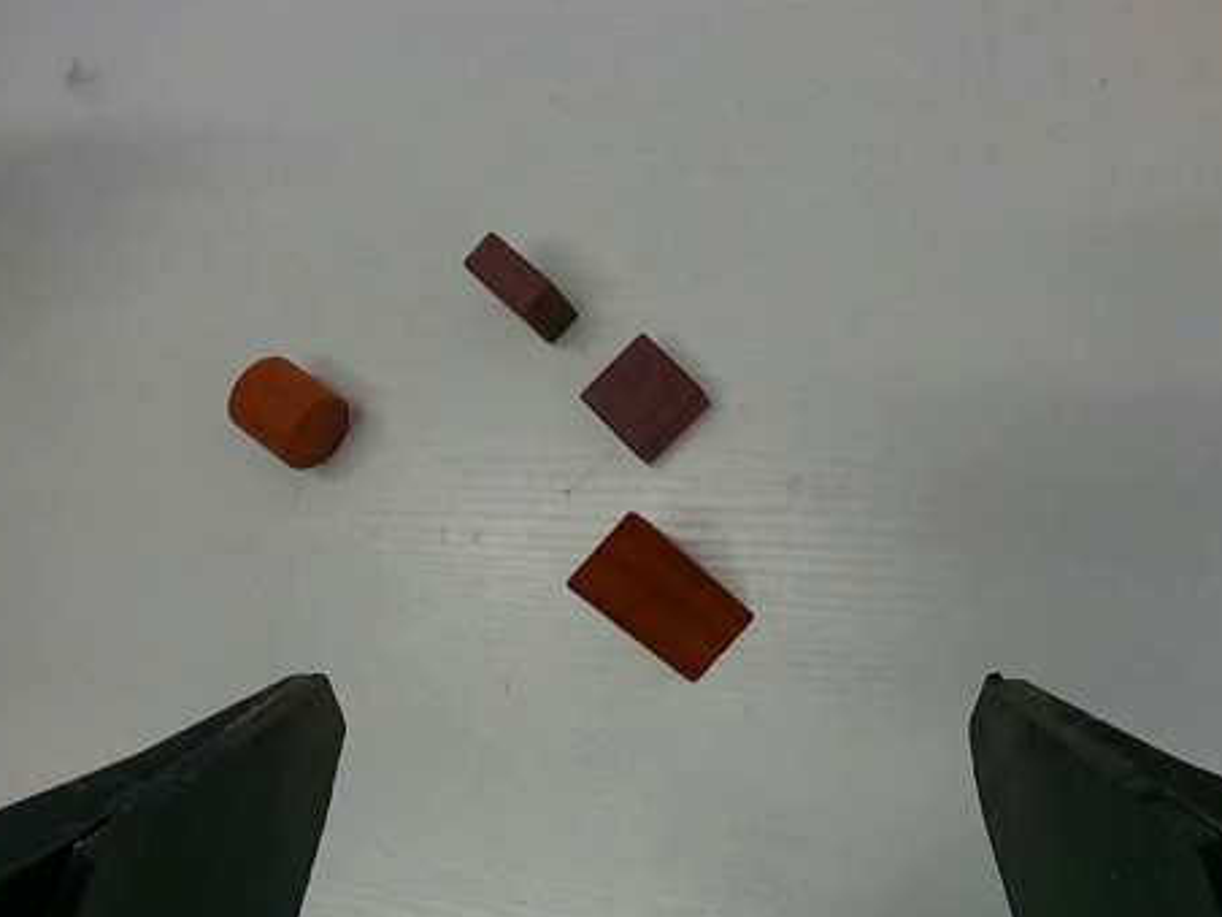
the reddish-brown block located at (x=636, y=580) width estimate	2.8 cm
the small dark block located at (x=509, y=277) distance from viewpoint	33.8 cm
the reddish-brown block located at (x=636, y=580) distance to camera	31.6 cm
